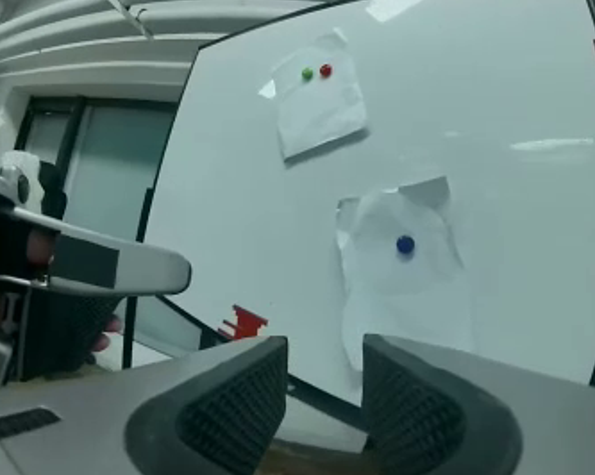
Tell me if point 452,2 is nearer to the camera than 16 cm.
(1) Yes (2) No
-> (2) No
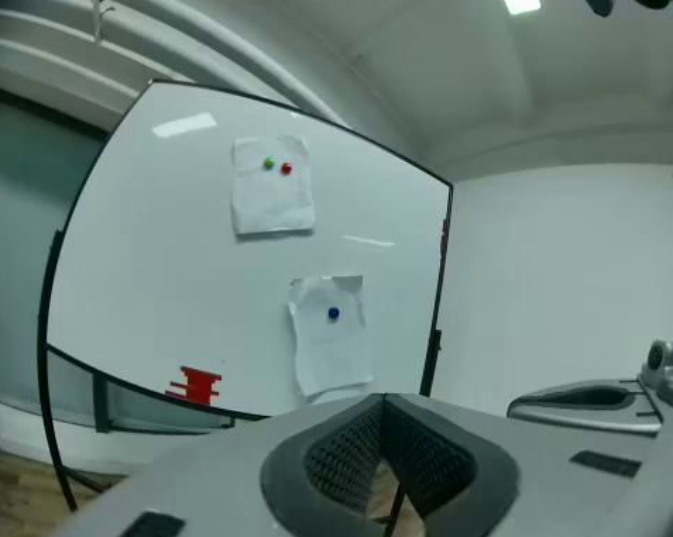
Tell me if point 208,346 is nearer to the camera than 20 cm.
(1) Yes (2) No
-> (2) No
